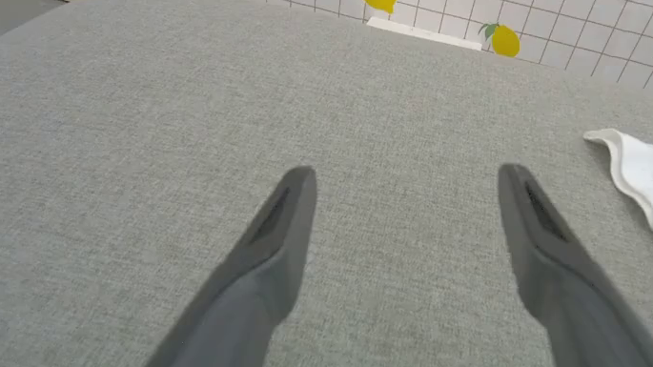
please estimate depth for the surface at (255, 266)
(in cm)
It's 8.3 cm away.

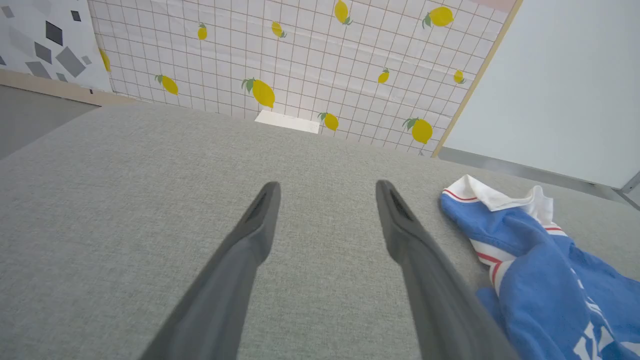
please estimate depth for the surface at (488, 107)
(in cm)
It's 100.4 cm away.

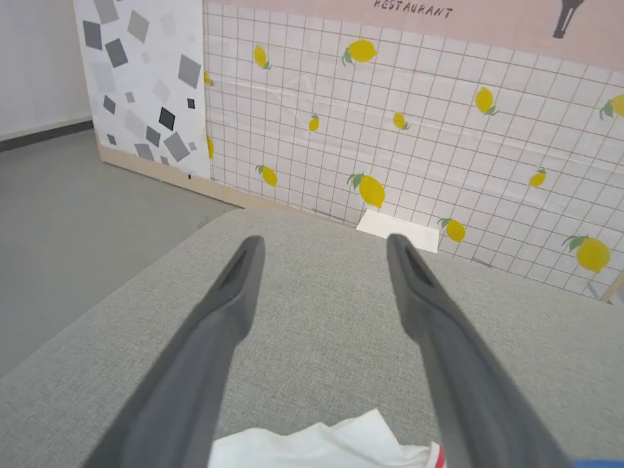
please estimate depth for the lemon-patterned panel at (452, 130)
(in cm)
It's 76.0 cm away.

